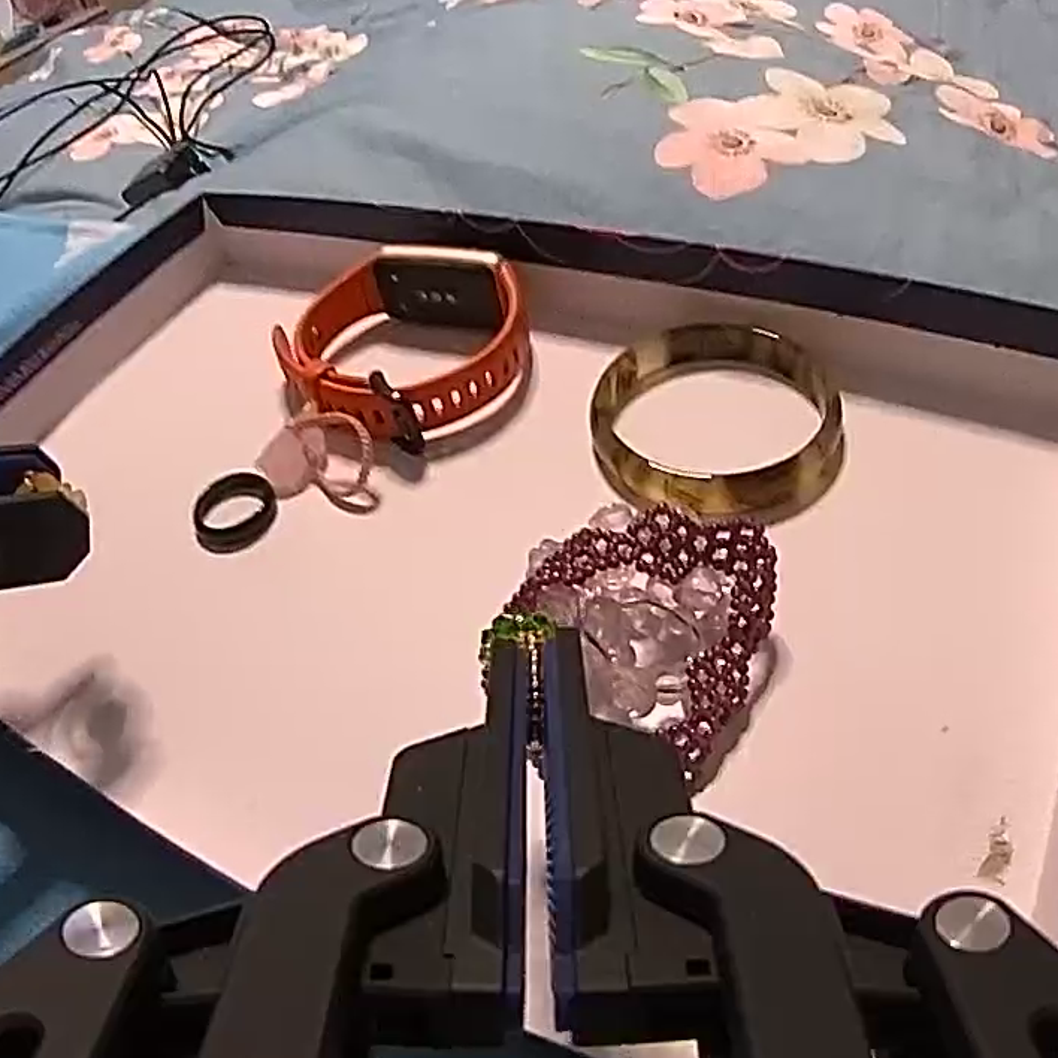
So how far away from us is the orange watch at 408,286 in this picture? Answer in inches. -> It's about 10.5 inches away.
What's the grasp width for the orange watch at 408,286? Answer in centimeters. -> Something like 6.6 centimeters.
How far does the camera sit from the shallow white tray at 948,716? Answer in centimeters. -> Somewhere near 15.9 centimeters.
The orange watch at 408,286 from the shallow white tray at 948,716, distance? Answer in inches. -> Close to 7.3 inches.
